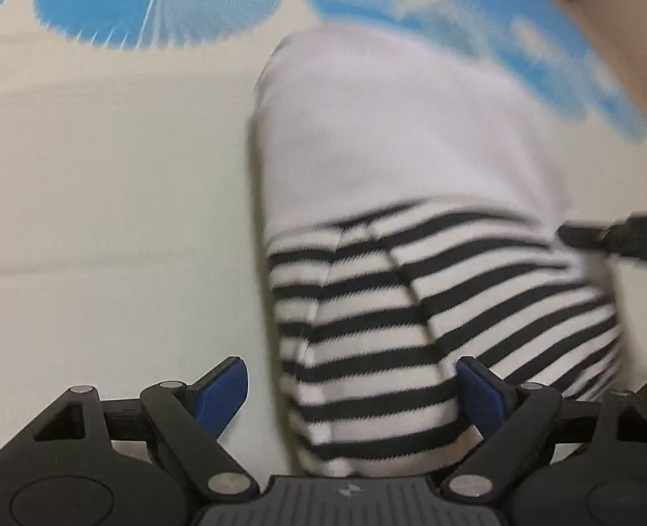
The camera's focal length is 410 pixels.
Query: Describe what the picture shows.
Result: A black gripper with blue finger pads is over a folded piece of white and black-striped fabric lying on a pale surface with blue patterns, with part of another dark gripper at the right edge.
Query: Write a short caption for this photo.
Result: Gripper over folded striped fabric
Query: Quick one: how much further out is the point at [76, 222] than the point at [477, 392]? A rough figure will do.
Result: 8 centimeters.
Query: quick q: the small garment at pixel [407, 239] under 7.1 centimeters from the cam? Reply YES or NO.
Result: NO.
